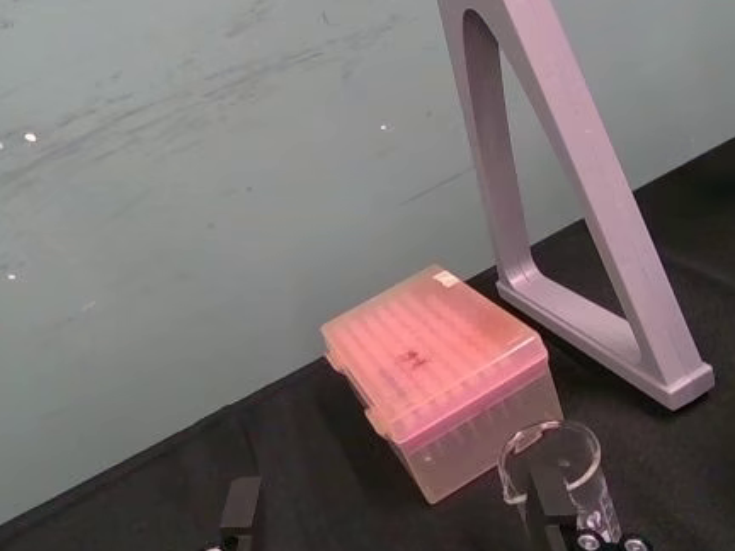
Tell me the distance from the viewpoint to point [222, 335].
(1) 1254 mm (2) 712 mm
(2) 712 mm
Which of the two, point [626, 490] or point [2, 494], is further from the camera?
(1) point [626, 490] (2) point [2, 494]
(2) point [2, 494]
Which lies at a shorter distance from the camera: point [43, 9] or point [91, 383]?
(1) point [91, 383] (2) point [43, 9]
(2) point [43, 9]
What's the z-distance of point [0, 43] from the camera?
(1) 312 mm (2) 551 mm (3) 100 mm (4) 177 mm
(2) 551 mm
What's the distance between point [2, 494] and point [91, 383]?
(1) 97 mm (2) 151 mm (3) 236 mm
(2) 151 mm
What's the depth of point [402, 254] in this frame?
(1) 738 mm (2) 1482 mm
(1) 738 mm
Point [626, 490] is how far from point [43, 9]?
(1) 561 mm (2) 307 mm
(1) 561 mm
